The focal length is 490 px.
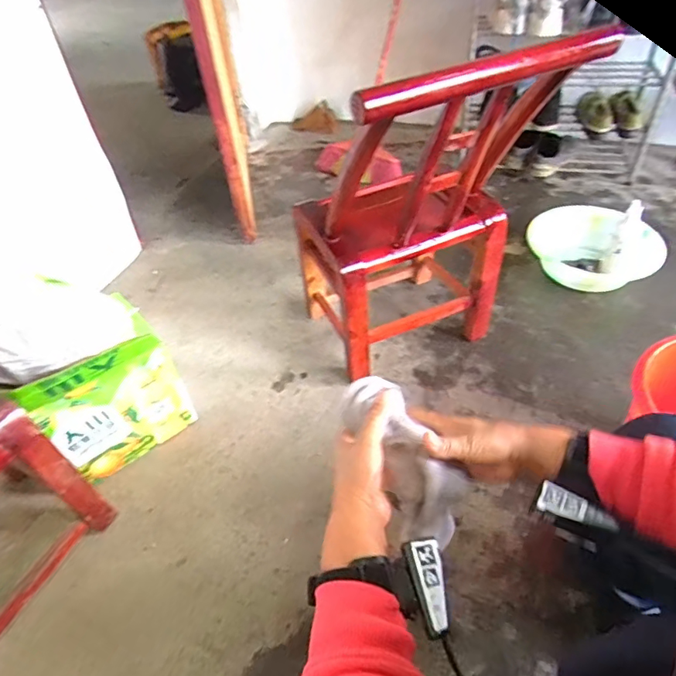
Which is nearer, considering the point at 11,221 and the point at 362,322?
the point at 362,322

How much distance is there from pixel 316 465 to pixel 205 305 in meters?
0.63

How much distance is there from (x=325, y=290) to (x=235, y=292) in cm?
35.6

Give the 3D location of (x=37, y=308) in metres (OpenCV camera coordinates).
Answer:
(-0.457, -0.045, 0.743)

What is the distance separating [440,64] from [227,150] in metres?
0.83

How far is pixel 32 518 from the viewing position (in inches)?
38.31

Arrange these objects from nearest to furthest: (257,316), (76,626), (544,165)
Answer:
1. (76,626)
2. (257,316)
3. (544,165)

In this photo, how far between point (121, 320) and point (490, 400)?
31.36 inches

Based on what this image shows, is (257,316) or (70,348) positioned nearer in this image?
(70,348)

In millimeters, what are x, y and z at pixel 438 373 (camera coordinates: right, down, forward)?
(243, 85, 1179)

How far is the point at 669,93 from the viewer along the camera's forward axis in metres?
1.34

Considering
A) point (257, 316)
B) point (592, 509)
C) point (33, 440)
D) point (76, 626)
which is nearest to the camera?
point (592, 509)

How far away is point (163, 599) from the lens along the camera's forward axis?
2.860 ft

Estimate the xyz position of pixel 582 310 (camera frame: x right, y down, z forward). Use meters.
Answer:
(0.636, -0.071, 1.270)

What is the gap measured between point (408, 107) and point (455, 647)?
0.80m

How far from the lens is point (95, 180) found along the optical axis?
1.46 metres

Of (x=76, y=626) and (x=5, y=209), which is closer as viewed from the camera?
(x=76, y=626)

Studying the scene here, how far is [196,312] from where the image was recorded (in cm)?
139.4

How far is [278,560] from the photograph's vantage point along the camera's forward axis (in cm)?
89.7

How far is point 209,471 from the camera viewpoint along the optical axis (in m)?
1.04

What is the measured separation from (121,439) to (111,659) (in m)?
0.39

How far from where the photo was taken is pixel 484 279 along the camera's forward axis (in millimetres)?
1077

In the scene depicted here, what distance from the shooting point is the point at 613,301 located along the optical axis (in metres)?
1.24
